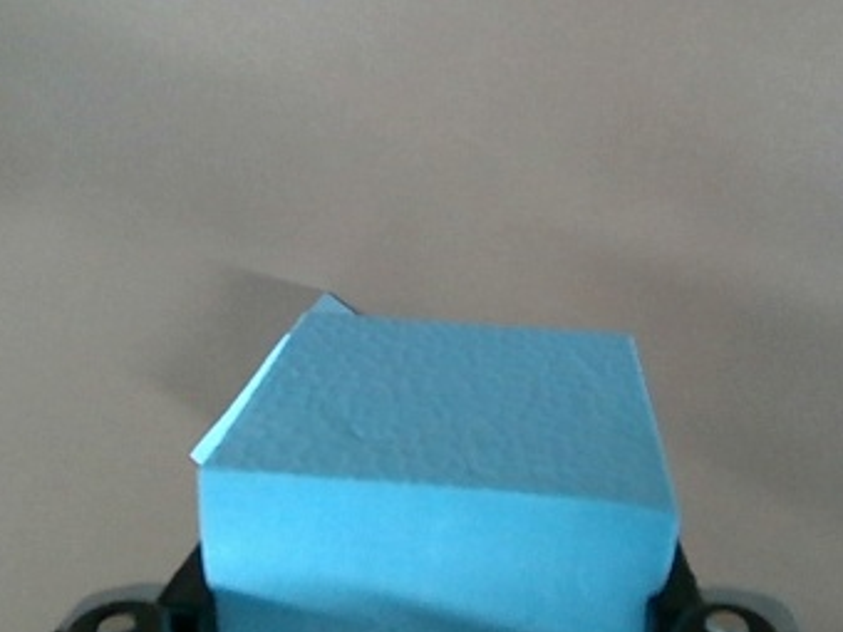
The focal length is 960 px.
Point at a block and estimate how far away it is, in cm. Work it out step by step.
Pixel: (440, 524)
Endpoints: (204, 550), (673, 550)
Apparent size = 673 − 204 = 469 px
Actual size ≈ 5.8 cm
Distance = focal length × actual size / apparent size = 960 × 5.8 / 469 = 11.9 cm
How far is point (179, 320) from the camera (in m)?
0.397
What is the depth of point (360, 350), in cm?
15.2
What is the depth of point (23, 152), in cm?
38.6
